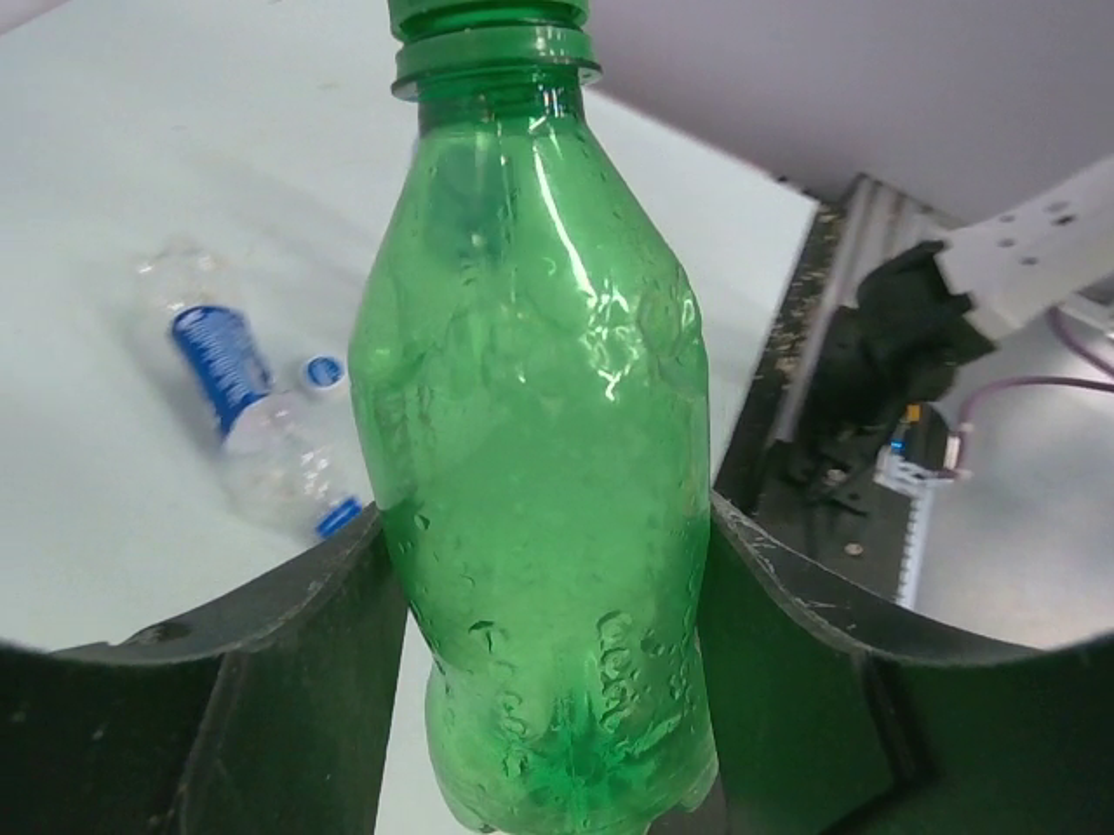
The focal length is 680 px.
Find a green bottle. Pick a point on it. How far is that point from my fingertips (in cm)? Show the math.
Where the fingertips would meet: pixel (554, 503), depth ≈ 14.9 cm
Green bottle: pixel (528, 357), depth ≈ 9.6 cm
Ahead = object depth - fingertip depth = 9.6 - 14.9 = -5.3 cm
Right of the fingertips ≈ -0.3 cm
Down from the fingertips ≈ -2.7 cm
Straight-line distance = √(ahead² + right² + down²) = √((-5.3)² + (-0.3)² + (-2.7)²) = 6.0 cm
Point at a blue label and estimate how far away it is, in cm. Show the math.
Pixel: (211, 334)
Edges: (197, 377), (257, 348)
Size in pixels = √((257 - 197)² + (377 - 348)²) = 67 px
Actual size ≈ 3.9 cm
Distance = focal length × actual size / size in pixels = 680 × 3.9 / 67 = 39.6 cm
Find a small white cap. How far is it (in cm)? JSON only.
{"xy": [322, 374], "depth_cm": 46.4}
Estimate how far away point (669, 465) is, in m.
0.108
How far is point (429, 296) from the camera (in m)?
0.099
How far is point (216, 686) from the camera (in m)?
0.062
